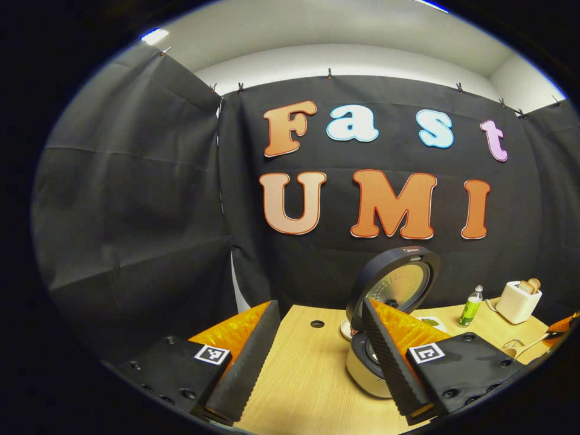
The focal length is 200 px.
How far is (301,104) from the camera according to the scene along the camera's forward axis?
2.683 ft

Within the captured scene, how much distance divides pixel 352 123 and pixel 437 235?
679 mm

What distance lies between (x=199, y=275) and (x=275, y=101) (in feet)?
3.42

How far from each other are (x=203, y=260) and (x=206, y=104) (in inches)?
36.09

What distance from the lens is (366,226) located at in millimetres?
744

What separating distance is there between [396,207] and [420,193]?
0.13m

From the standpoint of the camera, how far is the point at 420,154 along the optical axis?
648 millimetres

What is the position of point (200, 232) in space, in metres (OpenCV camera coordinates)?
(-0.410, 0.074, 0.817)

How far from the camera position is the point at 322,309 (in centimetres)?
79.9

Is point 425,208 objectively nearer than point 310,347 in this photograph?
No

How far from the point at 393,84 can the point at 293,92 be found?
534 mm

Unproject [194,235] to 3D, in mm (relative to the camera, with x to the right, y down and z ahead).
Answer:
(-423, 88, 771)

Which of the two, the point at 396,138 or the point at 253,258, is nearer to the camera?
the point at 396,138

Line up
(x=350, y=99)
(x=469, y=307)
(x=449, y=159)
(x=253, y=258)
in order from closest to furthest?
1. (x=469, y=307)
2. (x=449, y=159)
3. (x=350, y=99)
4. (x=253, y=258)

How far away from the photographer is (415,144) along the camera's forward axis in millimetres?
652

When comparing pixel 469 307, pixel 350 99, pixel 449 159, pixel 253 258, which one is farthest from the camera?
pixel 253 258

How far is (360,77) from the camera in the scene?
2.337 feet

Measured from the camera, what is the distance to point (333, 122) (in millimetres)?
772

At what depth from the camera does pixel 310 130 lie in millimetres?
808

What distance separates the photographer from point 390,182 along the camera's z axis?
699 mm

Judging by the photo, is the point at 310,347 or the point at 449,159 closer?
the point at 310,347

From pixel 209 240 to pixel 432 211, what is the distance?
100.8 cm

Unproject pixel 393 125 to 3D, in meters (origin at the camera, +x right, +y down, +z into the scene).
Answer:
(0.445, -0.477, 0.681)
